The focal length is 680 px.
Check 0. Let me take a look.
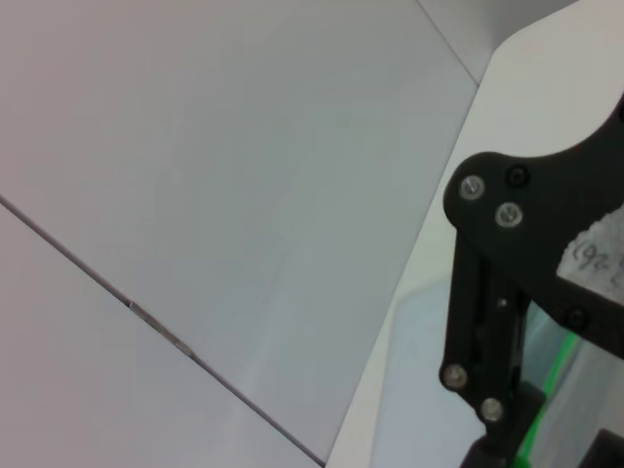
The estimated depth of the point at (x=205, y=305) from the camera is 40 cm.
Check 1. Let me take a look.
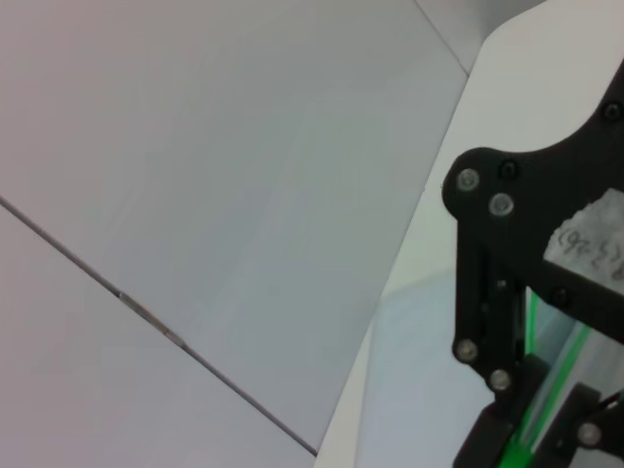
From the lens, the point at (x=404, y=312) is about 46 cm away.
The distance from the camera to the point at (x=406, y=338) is 44 cm.
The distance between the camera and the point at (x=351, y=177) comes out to 51 cm.
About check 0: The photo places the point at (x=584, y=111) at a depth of 49 cm.
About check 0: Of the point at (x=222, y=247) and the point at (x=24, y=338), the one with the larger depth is the point at (x=222, y=247).
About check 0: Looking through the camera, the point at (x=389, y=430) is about 40 cm away.
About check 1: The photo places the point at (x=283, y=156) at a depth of 47 cm.
